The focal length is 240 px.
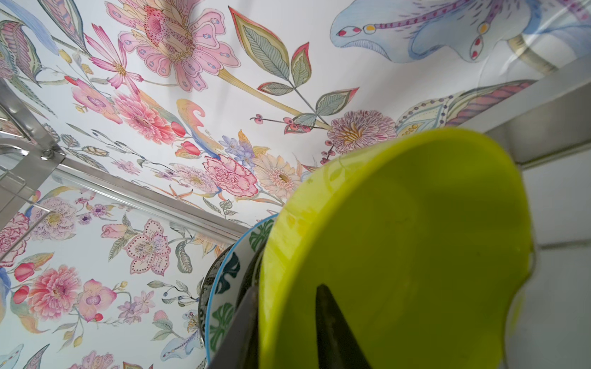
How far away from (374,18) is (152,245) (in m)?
0.898

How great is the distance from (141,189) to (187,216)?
174mm

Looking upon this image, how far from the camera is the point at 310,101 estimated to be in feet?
0.919

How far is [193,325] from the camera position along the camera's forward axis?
0.805 metres

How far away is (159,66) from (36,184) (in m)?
0.182

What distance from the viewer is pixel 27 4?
0.845ft

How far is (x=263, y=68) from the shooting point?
0.257m

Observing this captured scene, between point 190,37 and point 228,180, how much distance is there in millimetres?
318

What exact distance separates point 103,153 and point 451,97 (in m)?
0.739

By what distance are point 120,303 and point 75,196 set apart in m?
0.358

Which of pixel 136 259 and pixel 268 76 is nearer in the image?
pixel 268 76

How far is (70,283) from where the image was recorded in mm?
700

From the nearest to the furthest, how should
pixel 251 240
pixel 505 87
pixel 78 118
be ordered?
pixel 251 240 < pixel 505 87 < pixel 78 118

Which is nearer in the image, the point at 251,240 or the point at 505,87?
the point at 251,240

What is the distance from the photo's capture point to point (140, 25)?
0.246 meters

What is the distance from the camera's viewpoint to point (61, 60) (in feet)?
1.075

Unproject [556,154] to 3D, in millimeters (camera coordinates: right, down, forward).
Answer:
(113, -12, 107)

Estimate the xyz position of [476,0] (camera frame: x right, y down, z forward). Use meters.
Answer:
(0.128, -0.123, 0.164)

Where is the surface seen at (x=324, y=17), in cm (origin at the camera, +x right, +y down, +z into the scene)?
(2.5, -13.7, 19.6)

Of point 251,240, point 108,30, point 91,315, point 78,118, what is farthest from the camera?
point 91,315

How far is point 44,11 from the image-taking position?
261 mm

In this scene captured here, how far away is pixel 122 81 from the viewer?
0.335 metres

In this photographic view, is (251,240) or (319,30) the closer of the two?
(251,240)
